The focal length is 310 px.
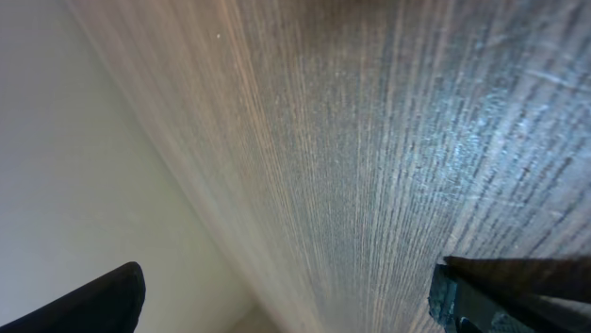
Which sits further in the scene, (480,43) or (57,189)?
(57,189)

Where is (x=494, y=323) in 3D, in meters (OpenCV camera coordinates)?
(0.046, 0.036, 0.070)

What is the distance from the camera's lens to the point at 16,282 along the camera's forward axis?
18.48 inches

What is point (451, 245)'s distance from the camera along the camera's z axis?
0.088 metres

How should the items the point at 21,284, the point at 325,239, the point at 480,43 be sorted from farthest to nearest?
the point at 21,284
the point at 325,239
the point at 480,43

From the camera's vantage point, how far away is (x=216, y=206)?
383 mm

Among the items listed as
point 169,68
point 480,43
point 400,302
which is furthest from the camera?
point 169,68

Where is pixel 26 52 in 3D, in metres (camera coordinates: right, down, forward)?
(-0.324, -0.137, 0.362)

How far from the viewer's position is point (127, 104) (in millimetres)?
463

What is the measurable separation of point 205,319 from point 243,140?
0.834m

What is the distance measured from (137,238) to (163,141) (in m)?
0.265

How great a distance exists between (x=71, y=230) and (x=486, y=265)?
23.20 inches

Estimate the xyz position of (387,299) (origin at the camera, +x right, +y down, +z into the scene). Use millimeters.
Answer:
(44, 63, 144)

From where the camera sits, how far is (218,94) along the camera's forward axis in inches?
6.23

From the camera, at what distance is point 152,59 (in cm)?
21.8

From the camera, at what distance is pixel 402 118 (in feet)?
0.244

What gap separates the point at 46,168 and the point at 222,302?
595mm

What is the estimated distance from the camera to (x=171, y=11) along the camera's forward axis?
0.468 ft

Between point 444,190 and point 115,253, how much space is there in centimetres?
63.3

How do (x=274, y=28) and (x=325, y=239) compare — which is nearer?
(x=274, y=28)

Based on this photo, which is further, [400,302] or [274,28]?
[400,302]

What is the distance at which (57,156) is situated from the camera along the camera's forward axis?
432 mm

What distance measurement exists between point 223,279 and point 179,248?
20.5cm
